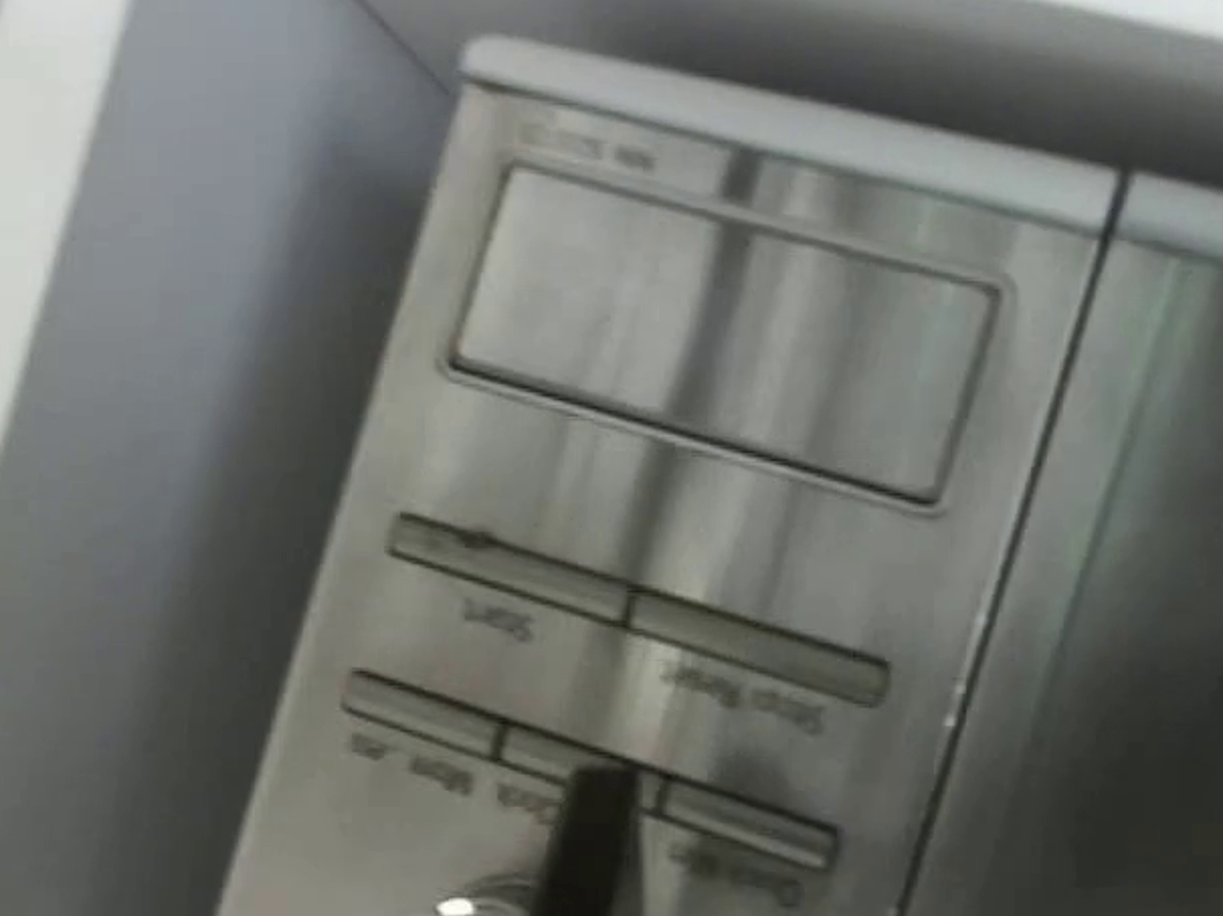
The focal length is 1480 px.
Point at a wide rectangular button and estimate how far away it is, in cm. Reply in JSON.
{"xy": [763, 648], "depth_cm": 18.6}
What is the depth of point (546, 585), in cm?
19.1
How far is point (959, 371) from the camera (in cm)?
18.3
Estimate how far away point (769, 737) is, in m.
0.186
